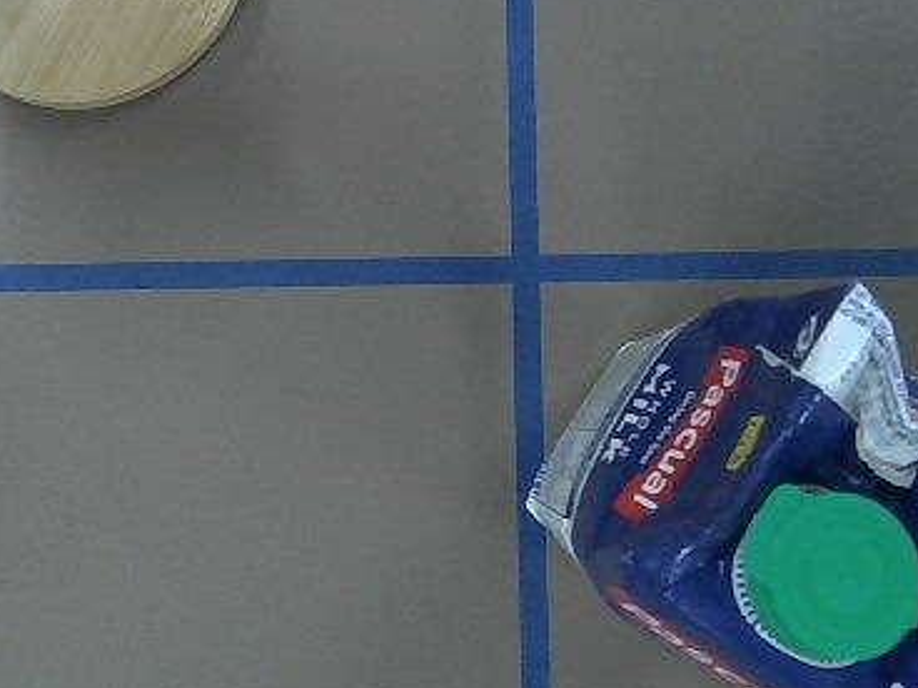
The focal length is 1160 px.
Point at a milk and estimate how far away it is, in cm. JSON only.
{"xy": [816, 542], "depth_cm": 21.6}
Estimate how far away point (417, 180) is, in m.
0.427
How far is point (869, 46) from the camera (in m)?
0.426
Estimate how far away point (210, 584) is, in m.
0.413
